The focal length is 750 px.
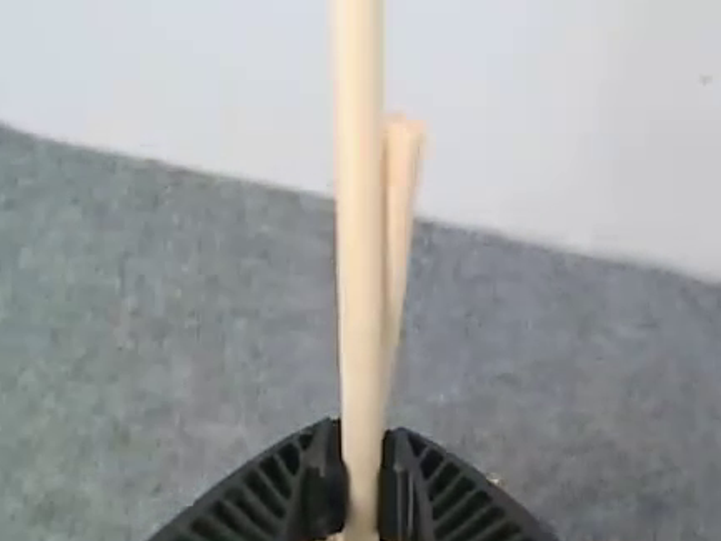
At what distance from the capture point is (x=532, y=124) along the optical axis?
0.389 metres

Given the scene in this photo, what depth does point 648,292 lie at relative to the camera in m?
0.440

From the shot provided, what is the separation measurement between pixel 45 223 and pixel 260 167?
4.99 inches

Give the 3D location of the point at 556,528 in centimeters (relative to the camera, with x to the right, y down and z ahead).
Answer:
(9.6, 12.7, 35.6)

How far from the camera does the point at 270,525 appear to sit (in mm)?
103

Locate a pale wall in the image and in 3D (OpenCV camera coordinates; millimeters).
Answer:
[621, 70], at (122, -94, 351)

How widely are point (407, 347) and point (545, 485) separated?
105mm

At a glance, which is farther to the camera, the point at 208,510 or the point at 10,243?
the point at 10,243

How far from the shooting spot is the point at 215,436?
0.381m

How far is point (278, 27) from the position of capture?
383 mm

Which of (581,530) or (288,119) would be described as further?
(288,119)

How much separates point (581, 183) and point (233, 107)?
0.199m

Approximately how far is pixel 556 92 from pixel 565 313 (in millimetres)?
130

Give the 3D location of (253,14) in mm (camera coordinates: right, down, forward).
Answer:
(-51, -124, 380)

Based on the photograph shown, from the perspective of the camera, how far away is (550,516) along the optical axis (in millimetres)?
360

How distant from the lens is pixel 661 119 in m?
0.367

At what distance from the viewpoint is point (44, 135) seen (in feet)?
1.610

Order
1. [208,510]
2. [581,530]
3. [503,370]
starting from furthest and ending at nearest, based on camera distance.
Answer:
[503,370]
[581,530]
[208,510]
